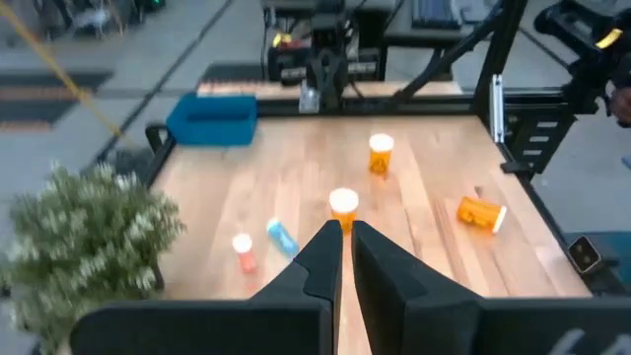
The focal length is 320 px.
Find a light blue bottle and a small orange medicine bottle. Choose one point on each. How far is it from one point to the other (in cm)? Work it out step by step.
Light blue bottle: at (288, 246), depth ≈ 49.9 cm
Small orange medicine bottle: at (483, 213), depth ≈ 51.7 cm
Offset across the image ≈ 32.0 cm
Depth offset = 51.7 − 49.9 = 1.8 cm
Total distance = √(offset across the image² + depth offset²) = √(32.0² + 1.8²) = 32.1 cm
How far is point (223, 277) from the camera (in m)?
0.480
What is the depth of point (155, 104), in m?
2.496
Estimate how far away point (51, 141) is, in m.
2.180
